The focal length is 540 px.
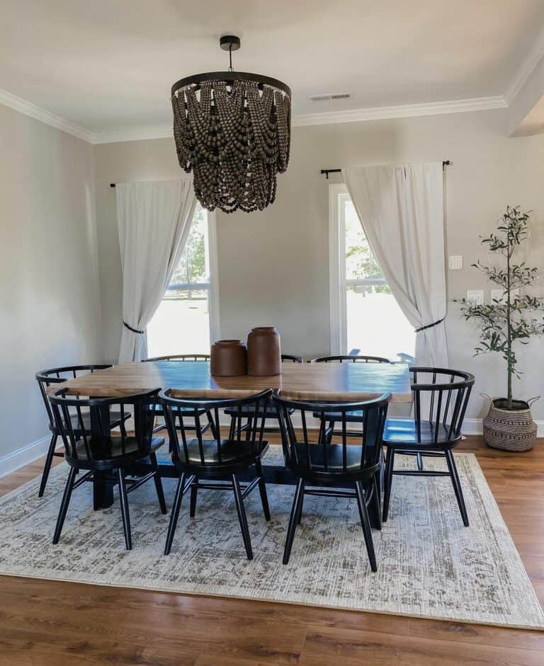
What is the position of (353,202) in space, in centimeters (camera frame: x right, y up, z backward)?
(67, 106, -439)

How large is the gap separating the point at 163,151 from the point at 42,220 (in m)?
1.23

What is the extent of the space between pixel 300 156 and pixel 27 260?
7.62 feet

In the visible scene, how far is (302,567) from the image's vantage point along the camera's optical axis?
2.43m

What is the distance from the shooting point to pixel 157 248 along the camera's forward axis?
471 cm

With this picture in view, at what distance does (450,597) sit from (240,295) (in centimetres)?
306

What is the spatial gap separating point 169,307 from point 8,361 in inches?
59.0

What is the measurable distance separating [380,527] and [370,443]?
0.53 metres

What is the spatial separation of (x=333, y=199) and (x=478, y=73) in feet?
4.55

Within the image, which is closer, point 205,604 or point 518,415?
point 205,604

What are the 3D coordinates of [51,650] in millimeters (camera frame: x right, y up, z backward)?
(-799, -1152, -1951)

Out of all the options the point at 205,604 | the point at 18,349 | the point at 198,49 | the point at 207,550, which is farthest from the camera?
the point at 18,349

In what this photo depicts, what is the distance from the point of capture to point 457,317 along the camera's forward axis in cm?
438

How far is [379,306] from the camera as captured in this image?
4.56 metres

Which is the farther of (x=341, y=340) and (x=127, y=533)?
(x=341, y=340)

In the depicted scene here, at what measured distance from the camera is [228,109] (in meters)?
2.50

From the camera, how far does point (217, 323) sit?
4781mm

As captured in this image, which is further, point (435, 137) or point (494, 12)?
point (435, 137)

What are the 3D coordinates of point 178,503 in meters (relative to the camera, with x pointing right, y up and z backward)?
(-0.45, -0.82, -2.59)

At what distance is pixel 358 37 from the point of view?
3029 mm

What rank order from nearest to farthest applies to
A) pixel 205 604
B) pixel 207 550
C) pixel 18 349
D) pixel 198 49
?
pixel 205 604, pixel 207 550, pixel 198 49, pixel 18 349

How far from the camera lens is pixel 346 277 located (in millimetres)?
4582

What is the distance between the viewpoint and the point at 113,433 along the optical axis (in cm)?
423
